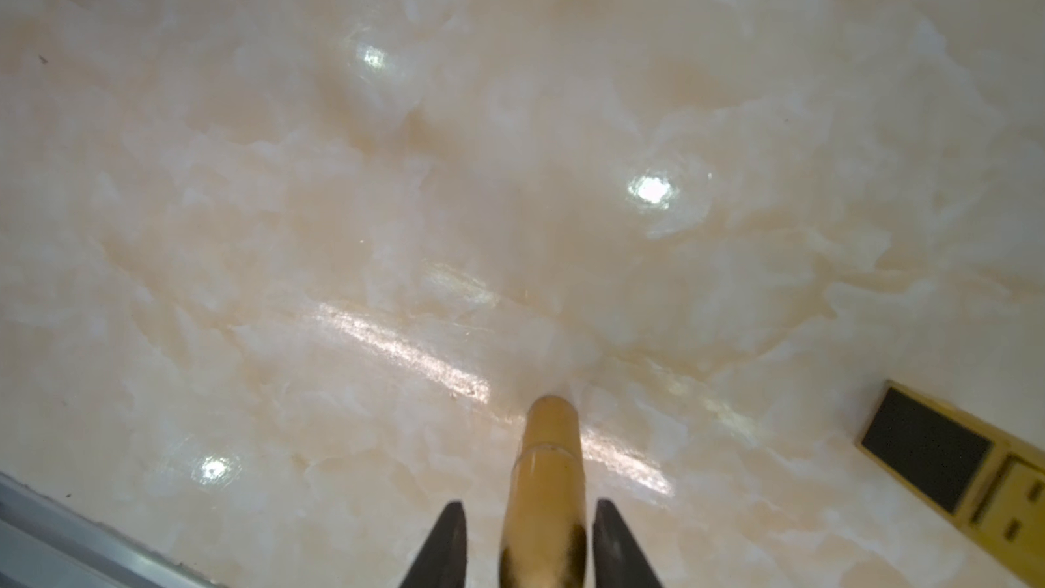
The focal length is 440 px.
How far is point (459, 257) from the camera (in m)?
0.142
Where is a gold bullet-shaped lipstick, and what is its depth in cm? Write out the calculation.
Position in the image: (545, 517)
Endpoints: (504, 517), (585, 523)
Apparent size = √((585 - 504)² + (523 - 517)²) = 81 px
Physical size ≈ 1.7 cm
Depth = focal length · physical size / apparent size = 440 · 1.7 / 81 = 9.2 cm
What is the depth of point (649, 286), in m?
0.138
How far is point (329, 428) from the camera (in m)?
0.154
